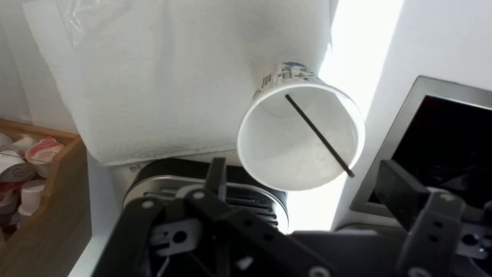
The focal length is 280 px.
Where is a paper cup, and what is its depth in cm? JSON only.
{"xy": [17, 171], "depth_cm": 28.5}
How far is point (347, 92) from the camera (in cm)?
29.5
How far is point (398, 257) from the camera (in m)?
0.076
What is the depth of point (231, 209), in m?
0.102
